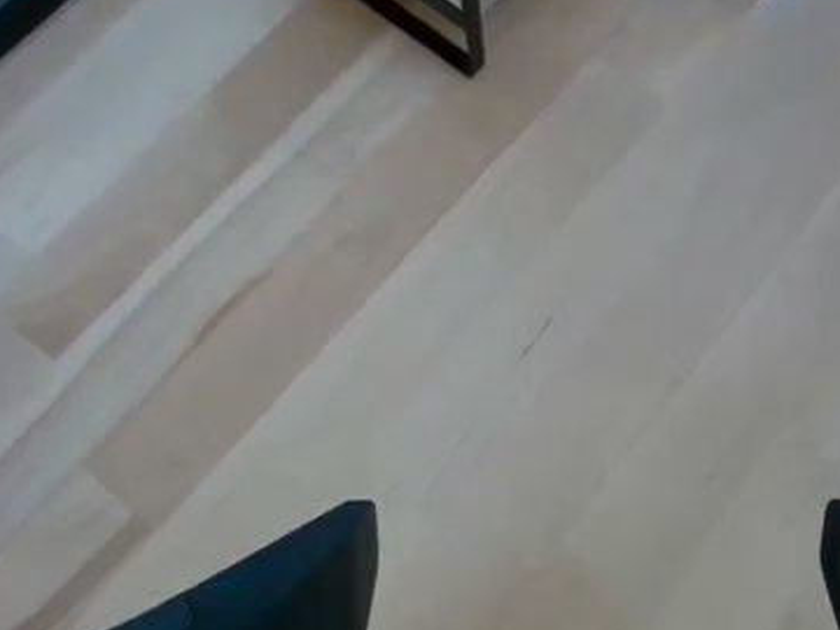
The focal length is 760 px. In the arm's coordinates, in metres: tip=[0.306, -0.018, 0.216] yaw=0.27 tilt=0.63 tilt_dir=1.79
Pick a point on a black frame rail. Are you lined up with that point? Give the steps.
Black frame rail: at (465, 15)
Where the gripper would land, going straight down: (529, 587)
Gap right in the picture ~ -0.030 m
Gap up in the picture ~ 0.254 m
Picture right, in the arm's axes = (cos(yaw), sin(yaw)) = (cos(0.27), sin(0.27)) = (0.964, 0.267)
Picture up, in the arm's axes = (-sin(yaw), cos(yaw)) = (-0.267, 0.964)
Move = gap right * picture right + gap up * picture up = -0.030 * (0.964, 0.267) + 0.254 * (-0.267, 0.964) = (-0.097, 0.237) m
New position = tip + move = (0.306, -0.018) + (-0.097, 0.237) = (0.209, 0.219) m
Distance to move = sqrt((-0.097)**2 + 0.237**2) = 0.256 m
Lined up (within 0.02 m)? 0.256 >= 0.02, so no
